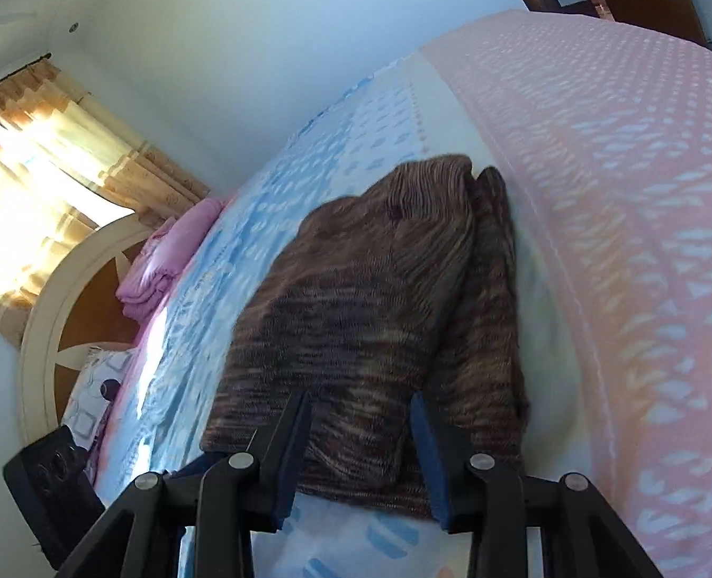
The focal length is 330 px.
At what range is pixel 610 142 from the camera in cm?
16.6

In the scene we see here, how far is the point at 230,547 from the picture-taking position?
0.146 feet

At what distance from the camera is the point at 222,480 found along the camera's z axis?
0.063 m

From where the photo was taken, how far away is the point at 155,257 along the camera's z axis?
1.203 metres

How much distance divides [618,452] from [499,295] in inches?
3.96

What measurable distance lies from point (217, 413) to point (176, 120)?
269.3 cm

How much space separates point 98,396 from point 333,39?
2.240 m

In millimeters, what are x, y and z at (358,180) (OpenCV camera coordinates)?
(3, -143, 413)

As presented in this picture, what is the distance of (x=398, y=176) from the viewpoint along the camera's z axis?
0.837ft

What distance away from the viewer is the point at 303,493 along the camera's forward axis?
17.0 cm

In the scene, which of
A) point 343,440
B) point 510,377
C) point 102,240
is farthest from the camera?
point 102,240

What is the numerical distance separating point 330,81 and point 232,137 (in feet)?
2.816

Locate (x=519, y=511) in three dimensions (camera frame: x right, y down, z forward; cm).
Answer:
(3.6, 4.8, 5.2)

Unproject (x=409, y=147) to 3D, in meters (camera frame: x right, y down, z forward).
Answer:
(0.067, -0.178, 0.379)

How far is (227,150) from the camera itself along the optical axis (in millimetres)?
2256

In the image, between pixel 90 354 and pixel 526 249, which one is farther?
pixel 90 354

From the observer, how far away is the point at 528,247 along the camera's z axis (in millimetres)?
175

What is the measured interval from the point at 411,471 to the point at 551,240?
0.150m

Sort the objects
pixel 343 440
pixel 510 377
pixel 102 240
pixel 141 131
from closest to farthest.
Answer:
pixel 510 377
pixel 343 440
pixel 102 240
pixel 141 131

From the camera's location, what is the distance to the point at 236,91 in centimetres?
191.6

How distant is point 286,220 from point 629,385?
0.516 metres

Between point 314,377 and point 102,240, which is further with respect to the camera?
point 102,240
